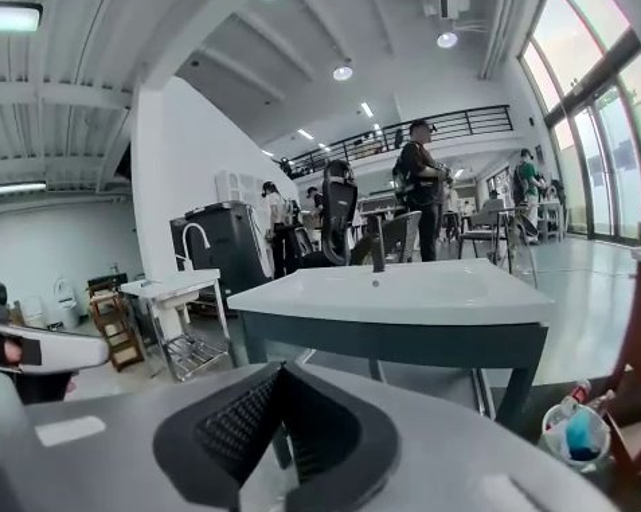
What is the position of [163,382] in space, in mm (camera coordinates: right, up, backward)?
(-1163, -975, -1098)

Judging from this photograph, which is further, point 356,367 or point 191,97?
point 191,97

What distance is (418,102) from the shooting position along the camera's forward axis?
187.88 inches

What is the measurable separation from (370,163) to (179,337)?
6.075 metres

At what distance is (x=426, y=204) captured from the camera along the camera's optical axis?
6.118 ft

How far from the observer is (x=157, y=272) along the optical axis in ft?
4.281

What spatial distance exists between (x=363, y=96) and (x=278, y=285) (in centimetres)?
673.3

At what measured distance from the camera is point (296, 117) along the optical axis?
6035mm

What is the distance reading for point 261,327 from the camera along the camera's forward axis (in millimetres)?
480

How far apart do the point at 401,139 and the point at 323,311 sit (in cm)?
642.1

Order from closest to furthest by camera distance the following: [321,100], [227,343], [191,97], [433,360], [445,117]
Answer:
[433,360]
[227,343]
[191,97]
[445,117]
[321,100]

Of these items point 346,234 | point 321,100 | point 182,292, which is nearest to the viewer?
point 182,292

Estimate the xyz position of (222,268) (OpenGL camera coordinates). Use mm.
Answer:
(-832, -102, -1591)

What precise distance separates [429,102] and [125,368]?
313.30 inches

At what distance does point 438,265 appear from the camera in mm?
600

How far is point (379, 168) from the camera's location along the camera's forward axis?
5.575 metres

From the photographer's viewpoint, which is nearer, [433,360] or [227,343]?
[433,360]

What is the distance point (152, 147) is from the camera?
127.8 centimetres

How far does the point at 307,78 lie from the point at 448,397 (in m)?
7.756

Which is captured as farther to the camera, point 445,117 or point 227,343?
point 445,117

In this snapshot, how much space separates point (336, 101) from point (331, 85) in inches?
21.26

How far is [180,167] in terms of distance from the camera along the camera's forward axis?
2266 mm

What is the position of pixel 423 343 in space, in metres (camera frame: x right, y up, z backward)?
(0.177, -0.143, -0.313)
